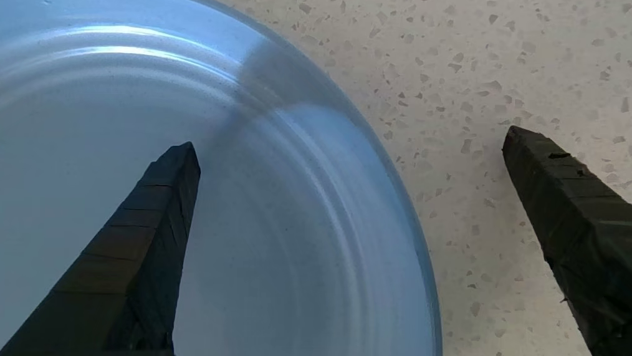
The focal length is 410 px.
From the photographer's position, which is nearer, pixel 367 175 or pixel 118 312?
pixel 118 312

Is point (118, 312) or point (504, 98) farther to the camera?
point (504, 98)

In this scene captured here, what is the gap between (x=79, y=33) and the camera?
12.5cm

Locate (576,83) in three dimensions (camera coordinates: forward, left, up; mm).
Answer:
(125, -82, 30)

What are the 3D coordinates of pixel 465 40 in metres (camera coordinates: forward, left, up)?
(0.129, -0.048, 0.045)

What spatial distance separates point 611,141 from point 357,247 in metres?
0.09

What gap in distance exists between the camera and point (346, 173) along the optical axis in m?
0.12

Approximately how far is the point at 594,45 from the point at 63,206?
0.18m

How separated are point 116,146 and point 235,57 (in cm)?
4.9

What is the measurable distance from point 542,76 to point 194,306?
0.13 m

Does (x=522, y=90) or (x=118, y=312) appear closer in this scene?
(x=118, y=312)

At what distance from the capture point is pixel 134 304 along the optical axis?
69 millimetres

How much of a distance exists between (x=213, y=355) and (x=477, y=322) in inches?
3.29

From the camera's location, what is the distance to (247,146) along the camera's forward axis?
0.13 m

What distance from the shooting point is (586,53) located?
12.4 centimetres

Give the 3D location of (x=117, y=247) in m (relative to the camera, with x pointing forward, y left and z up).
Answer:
(0.077, 0.037, -0.013)

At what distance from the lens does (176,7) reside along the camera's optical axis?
116 mm

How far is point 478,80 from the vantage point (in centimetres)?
12.8

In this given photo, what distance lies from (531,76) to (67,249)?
161mm

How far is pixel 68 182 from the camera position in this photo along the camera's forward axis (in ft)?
0.44

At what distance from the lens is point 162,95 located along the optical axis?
13.0 cm
